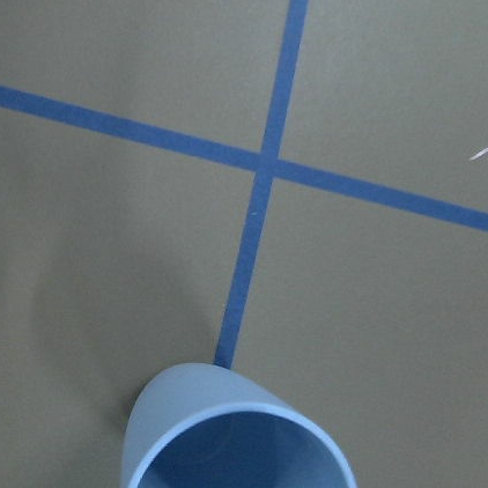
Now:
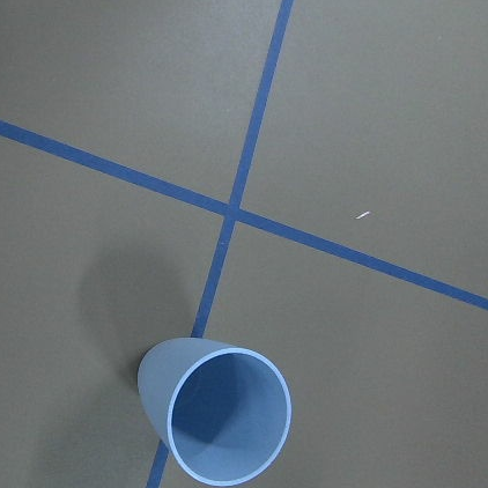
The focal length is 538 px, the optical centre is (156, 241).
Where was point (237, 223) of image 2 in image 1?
[276, 181]
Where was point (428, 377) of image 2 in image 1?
out of view
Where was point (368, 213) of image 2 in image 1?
out of view
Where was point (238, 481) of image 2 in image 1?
out of view
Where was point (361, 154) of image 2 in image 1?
[468, 61]
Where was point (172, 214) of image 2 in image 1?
[173, 176]
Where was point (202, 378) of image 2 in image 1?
[234, 421]
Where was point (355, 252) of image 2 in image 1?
[471, 212]
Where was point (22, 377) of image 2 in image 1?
out of view
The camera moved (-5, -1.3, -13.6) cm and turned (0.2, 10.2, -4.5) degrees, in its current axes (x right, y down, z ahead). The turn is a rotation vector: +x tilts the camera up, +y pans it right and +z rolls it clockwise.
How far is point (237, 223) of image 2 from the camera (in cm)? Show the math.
In image 1: (276, 181)
Lens distortion: small
Corrected for the turn = (276, 181) rotated by (-0.2, -10.2, 4.5) degrees = (182, 190)
Shift in x = 182 − 237 = -55 px
Pixels from centre = 182 − 156 = 26 px
Depth = (focal length × move right − pixels from centre × move ahead) ÷ shift = (538 × (-5) − 26 × (-13.6)) ÷ (-55) = (-2690 − (-353.6)) ÷ (-55) = -2336.4 ÷ (-55) = 42.5 cm
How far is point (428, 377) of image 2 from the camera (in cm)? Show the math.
In image 1: out of view, so can't triangulate
Depth by eye ≈ 48.5 cm
